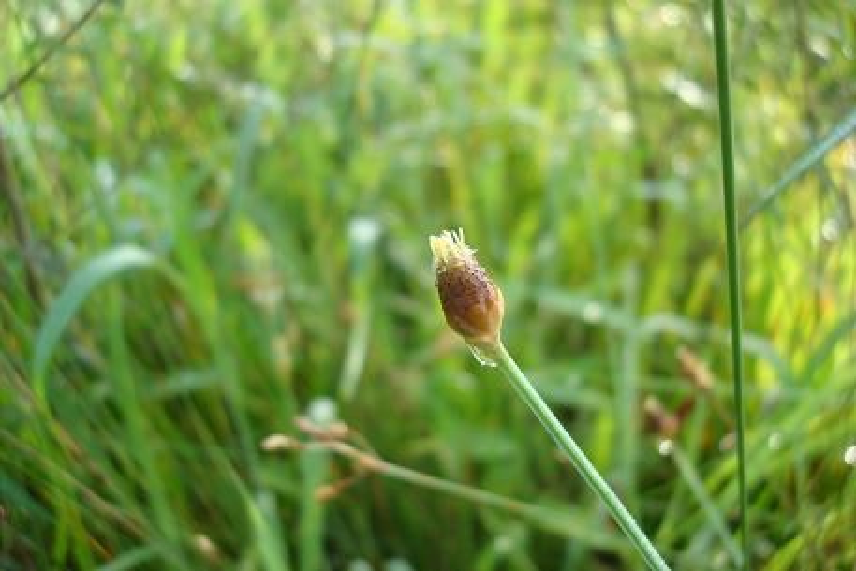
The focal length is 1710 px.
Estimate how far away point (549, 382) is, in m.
0.563
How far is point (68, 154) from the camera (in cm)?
56.2
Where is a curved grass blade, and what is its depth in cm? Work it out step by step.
Pixel: (75, 300)
Edge pixels: (30, 369), (126, 246)
Apparent size = √((126 − 30)² + (369 − 246)²) = 156 px
Physical size ≈ 4.0 cm
Distance from the camera = focal length × physical size ÷ apparent size = 1710 × 4.0 ÷ 156 = 43.8 cm
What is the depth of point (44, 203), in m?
0.524
